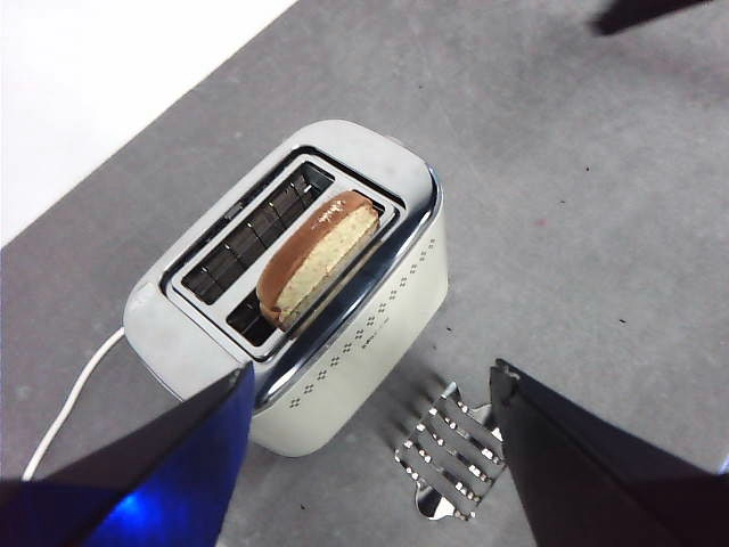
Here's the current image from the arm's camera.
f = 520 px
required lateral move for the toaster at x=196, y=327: left
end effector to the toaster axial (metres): 0.22
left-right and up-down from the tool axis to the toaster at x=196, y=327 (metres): left 0.13 and down 0.09
